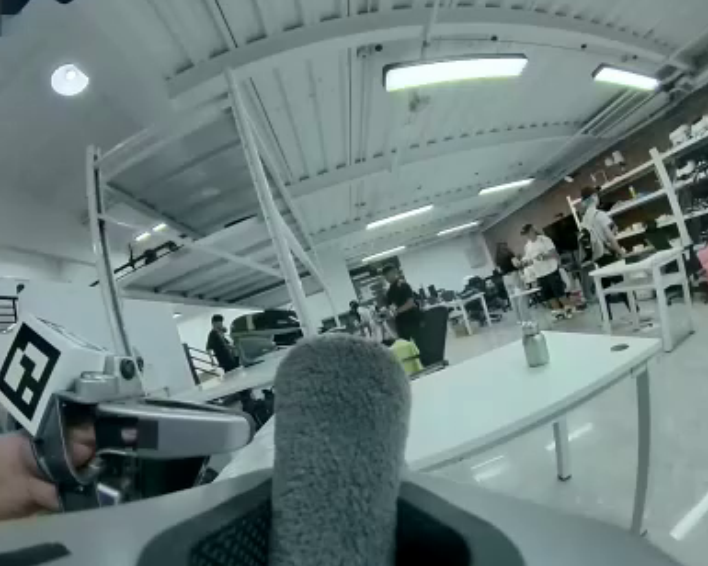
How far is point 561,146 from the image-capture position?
4.241 m

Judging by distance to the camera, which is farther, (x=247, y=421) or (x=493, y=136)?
(x=493, y=136)

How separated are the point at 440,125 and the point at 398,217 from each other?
1.840 meters

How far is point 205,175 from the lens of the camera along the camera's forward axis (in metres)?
1.089

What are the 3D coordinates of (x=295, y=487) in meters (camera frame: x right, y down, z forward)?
(-0.016, 0.058, 0.064)

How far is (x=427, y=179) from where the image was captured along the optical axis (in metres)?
4.540

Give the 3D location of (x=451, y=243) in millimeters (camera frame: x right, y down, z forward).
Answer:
(2051, -862, 5802)

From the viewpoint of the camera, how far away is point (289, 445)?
70 mm

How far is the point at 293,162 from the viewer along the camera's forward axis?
9.734 feet

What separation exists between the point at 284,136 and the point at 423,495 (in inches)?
115.44

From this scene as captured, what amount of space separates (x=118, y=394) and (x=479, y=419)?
27.84 inches

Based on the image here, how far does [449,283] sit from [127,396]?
19.472 feet

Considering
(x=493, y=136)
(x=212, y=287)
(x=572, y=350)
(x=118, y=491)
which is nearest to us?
(x=118, y=491)

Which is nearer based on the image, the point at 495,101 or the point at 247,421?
the point at 247,421

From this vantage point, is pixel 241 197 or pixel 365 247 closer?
pixel 241 197

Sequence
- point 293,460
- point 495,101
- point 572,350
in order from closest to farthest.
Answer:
point 293,460 < point 572,350 < point 495,101

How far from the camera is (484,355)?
3.642ft

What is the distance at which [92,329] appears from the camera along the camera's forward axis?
294.3cm

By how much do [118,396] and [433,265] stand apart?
5.886 metres

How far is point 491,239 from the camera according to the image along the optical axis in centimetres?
674.2

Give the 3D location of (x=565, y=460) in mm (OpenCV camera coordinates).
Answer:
(1054, 813, 1004)

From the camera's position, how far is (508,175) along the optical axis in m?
5.203

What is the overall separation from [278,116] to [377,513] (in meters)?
2.710
